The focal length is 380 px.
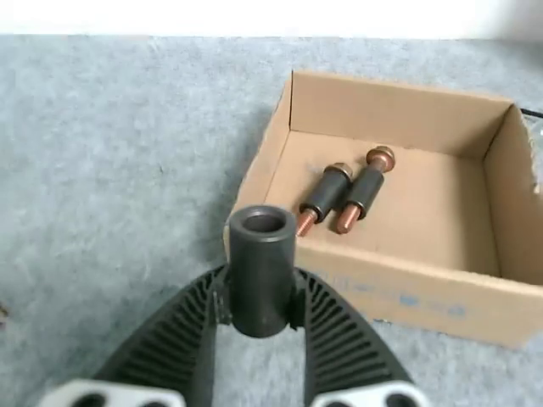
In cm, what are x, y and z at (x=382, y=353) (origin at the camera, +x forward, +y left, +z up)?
(8.7, -2.3, -3.4)

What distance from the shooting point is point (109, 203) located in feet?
0.83

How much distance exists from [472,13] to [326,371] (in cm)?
44.8

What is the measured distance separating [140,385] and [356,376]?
4.4cm

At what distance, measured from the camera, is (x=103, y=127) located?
0.30m

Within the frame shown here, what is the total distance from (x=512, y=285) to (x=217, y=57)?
33.0cm

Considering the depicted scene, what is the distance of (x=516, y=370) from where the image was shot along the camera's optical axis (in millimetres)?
184

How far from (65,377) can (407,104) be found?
25.8 centimetres

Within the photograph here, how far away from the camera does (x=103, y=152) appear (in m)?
0.29

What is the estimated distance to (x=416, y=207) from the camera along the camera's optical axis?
25.3 cm

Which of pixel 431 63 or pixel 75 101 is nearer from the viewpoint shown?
pixel 75 101

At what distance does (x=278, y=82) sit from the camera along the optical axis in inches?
13.94

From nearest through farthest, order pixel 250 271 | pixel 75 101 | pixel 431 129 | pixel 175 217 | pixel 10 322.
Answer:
pixel 250 271, pixel 10 322, pixel 175 217, pixel 431 129, pixel 75 101

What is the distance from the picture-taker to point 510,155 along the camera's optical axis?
0.24m

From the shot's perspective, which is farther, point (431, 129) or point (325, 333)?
point (431, 129)

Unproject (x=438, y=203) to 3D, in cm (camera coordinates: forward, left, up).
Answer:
(25.6, -10.4, 0.0)

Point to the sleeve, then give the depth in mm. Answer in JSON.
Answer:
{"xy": [260, 253], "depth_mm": 103}

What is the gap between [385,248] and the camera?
23.0cm

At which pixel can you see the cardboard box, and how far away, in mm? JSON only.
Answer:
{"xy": [400, 287], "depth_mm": 174}
